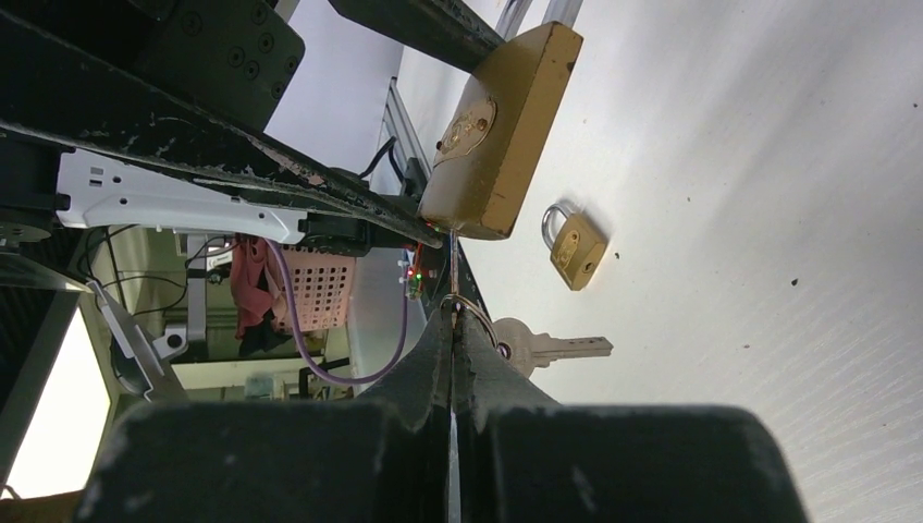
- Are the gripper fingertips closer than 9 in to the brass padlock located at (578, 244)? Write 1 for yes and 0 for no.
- 1
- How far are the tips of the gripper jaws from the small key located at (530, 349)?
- ~1.0 in
